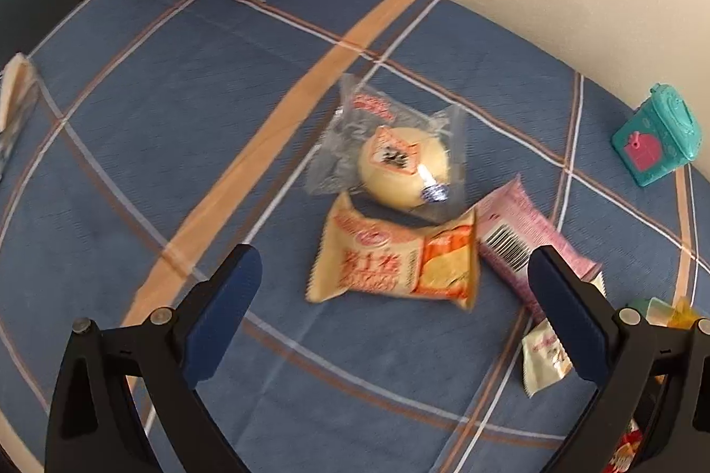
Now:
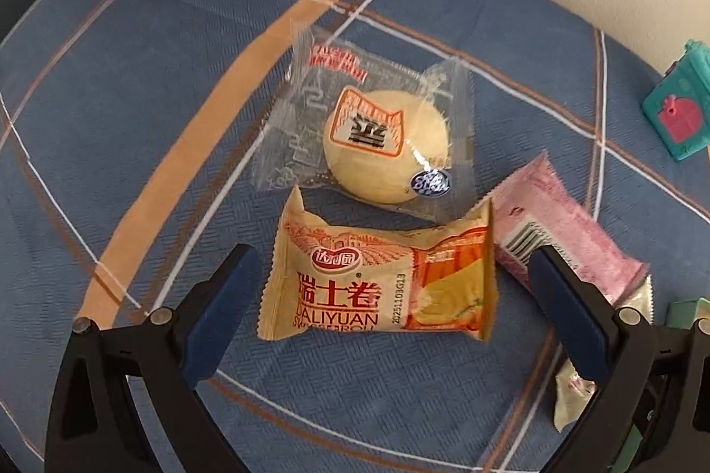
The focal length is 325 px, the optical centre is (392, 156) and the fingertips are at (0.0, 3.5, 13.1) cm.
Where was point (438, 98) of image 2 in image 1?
[442, 135]
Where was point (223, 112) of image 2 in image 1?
[279, 133]
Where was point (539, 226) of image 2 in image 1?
[509, 228]
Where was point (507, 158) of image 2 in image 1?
[490, 180]
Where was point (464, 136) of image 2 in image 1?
[459, 163]
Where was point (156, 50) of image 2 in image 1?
[213, 75]
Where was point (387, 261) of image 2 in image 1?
[406, 242]
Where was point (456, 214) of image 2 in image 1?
[450, 217]
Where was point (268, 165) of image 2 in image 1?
[320, 176]
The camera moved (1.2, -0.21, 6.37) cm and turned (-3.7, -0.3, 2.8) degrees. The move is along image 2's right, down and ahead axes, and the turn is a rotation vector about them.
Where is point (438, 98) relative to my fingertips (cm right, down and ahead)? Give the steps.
Same point in image 1: (442, 135)
Lens distortion: too large to triangulate
Depth by eye ≈ 14.4 cm
Right of the camera = (x - centre x) × depth / focal length = (438 - 392) × 14.4 / 325 = 2.0 cm
Down from the camera = (y - centre y) × depth / focal length = (98 - 156) × 14.4 / 325 = -2.6 cm
From the fingertips = (right, down, depth) - fingertips = (2.0, -2.6, 14.4) - (0.0, 3.5, 13.1) = (2.0, -6.1, 1.3) cm
Would closing now pinch that exact spot? no
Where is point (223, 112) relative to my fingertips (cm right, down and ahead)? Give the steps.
Same point in image 1: (279, 133)
Lens distortion: too large to triangulate
Depth by eye ≈ 16.5 cm
Right of the camera ≈ -9.6 cm
Down from the camera ≈ -2.5 cm
From the fingertips = (right, down, depth) - fingertips = (-9.6, -2.5, 16.5) - (0.0, 3.5, 13.1) = (-9.6, -6.0, 3.4) cm
Would closing now pinch that exact spot? no
